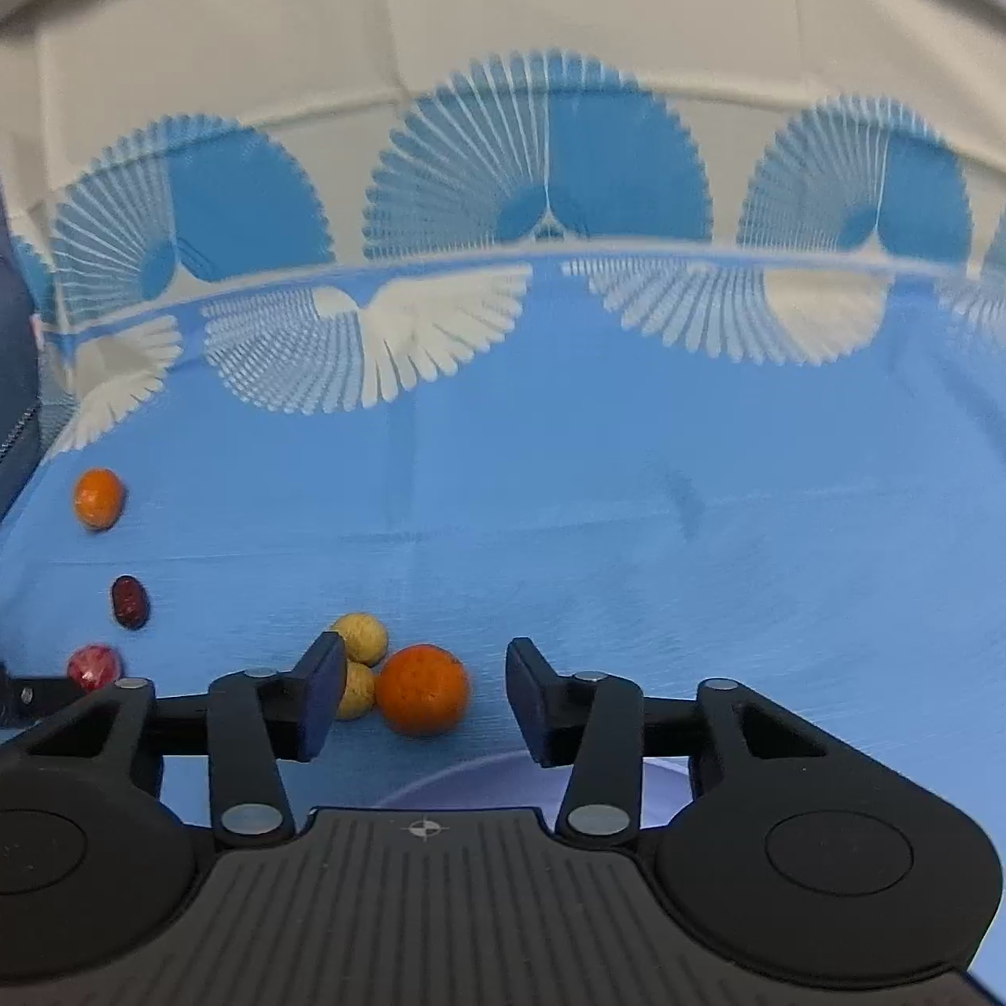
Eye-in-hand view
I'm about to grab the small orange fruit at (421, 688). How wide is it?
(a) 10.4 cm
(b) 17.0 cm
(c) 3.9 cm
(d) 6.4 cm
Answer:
c
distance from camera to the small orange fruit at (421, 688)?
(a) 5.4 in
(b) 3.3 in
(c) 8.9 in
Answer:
c
